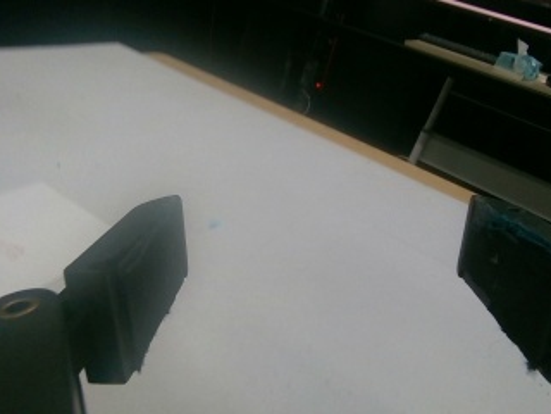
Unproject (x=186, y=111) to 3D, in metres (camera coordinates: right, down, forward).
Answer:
(-0.116, -0.126, 0.499)

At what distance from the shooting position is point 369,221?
37.6 cm

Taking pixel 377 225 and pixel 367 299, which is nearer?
pixel 367 299

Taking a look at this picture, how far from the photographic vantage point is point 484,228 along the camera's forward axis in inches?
3.44

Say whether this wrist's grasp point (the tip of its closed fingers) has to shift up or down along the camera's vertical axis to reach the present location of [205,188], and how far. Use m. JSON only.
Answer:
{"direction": "up", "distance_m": 0.026}

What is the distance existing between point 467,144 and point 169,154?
5.138 ft

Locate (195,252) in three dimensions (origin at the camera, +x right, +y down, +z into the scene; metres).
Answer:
(-0.060, 0.035, 0.286)

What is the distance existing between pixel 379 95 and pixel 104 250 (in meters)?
1.902

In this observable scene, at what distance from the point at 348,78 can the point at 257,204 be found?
1.738 m

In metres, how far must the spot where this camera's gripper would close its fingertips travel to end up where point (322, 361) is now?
0.150

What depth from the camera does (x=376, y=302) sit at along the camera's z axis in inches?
11.22

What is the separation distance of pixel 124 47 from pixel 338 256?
1.860ft

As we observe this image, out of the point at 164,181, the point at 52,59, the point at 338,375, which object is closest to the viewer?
the point at 338,375

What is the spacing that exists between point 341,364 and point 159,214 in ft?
0.615

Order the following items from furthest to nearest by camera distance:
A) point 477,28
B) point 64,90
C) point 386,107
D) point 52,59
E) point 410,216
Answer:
1. point 386,107
2. point 477,28
3. point 52,59
4. point 64,90
5. point 410,216

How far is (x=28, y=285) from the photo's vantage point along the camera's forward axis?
9.11 inches

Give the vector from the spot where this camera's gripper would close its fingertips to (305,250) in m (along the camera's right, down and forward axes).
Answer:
(0.011, 0.029, 0.204)

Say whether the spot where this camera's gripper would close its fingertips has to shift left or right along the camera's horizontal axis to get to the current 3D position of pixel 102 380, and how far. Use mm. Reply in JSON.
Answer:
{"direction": "left", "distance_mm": 47}

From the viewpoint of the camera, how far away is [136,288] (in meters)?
0.073

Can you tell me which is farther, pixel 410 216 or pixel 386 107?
pixel 386 107

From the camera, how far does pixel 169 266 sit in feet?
0.295

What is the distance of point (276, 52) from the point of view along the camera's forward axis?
182.6 cm

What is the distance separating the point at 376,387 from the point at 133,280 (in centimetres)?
20.2

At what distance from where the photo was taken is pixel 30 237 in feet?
0.866

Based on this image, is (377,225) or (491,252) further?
(377,225)

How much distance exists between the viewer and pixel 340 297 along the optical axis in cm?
28.1

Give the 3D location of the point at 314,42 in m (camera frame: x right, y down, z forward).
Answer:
(0.194, -0.817, 1.847)
